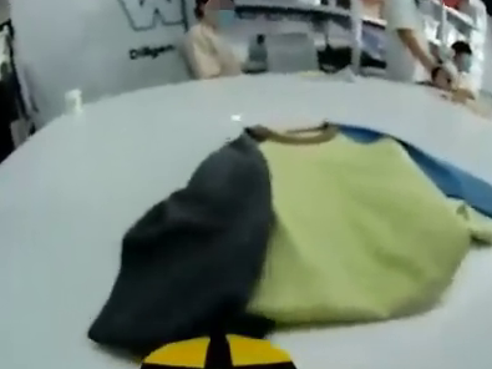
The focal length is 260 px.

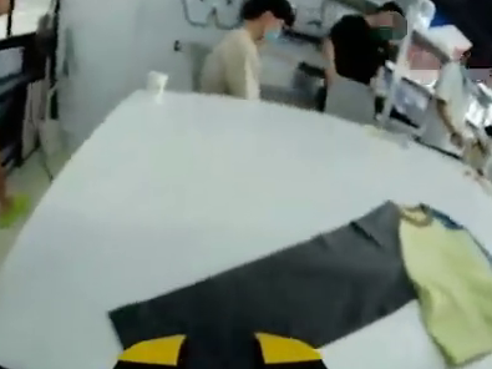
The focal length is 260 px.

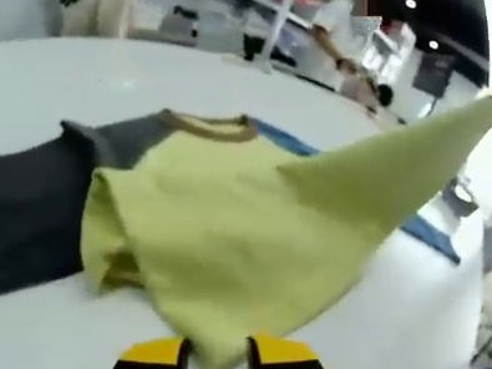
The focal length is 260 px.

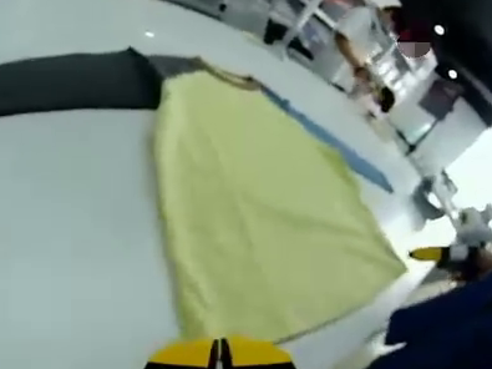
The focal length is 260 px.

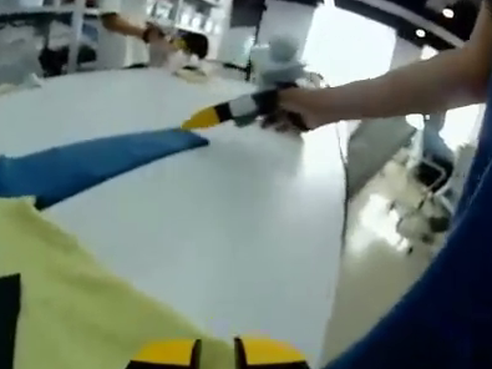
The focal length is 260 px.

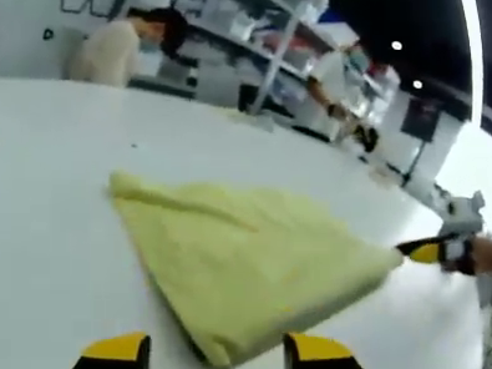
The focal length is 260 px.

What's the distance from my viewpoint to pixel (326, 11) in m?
3.19
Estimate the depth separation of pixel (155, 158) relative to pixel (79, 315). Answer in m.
0.26
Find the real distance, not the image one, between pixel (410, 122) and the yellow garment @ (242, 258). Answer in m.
2.44
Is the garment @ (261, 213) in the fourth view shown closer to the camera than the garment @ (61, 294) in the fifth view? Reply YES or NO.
NO
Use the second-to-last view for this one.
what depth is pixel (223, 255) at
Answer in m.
0.22
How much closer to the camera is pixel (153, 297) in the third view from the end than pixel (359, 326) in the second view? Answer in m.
0.07
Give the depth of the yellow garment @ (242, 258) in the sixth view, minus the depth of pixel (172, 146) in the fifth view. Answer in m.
-0.15
